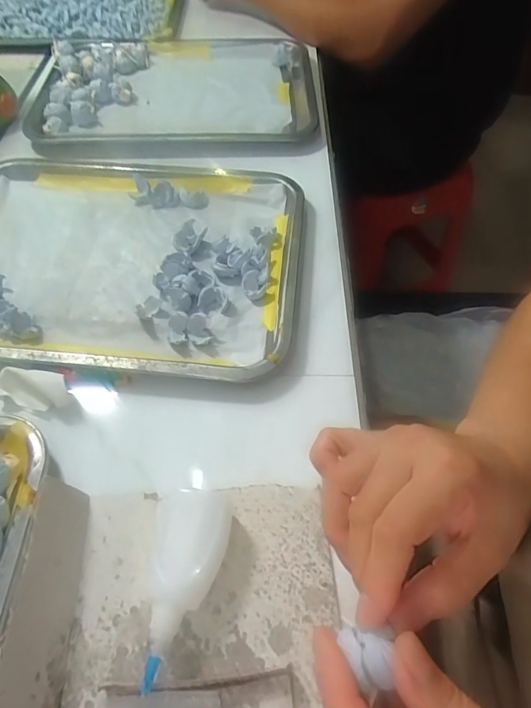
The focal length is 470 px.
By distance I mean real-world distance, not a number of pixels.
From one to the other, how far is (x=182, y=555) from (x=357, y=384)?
18.9 centimetres

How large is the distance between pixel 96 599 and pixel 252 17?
840 mm

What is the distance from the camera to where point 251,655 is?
0.859 feet

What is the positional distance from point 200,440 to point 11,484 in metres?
0.127

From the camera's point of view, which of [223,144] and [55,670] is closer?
[55,670]

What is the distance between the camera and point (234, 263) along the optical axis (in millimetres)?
424

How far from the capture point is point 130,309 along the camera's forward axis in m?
0.406

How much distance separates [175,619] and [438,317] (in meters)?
0.791

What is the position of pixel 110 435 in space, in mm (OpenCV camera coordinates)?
(-114, 60, 341)

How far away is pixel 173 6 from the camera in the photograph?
770mm

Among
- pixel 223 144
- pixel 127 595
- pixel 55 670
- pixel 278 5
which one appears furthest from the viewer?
pixel 278 5

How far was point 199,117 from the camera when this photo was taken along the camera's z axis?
1.996 ft

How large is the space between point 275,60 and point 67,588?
714mm

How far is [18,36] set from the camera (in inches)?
27.86

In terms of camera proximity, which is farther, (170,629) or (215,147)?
(215,147)

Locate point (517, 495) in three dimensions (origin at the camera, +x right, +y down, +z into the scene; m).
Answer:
(0.117, 0.066, 0.216)

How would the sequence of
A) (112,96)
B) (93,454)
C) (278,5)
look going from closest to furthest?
(93,454) → (112,96) → (278,5)

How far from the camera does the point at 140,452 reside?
13.14 inches

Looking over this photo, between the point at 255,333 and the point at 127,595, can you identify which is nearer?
the point at 127,595

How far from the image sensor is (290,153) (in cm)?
54.3

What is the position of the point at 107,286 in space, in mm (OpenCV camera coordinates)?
(-146, -63, 431)

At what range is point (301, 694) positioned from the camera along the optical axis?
25.2 cm

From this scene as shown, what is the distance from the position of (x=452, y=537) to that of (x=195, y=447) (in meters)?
0.184
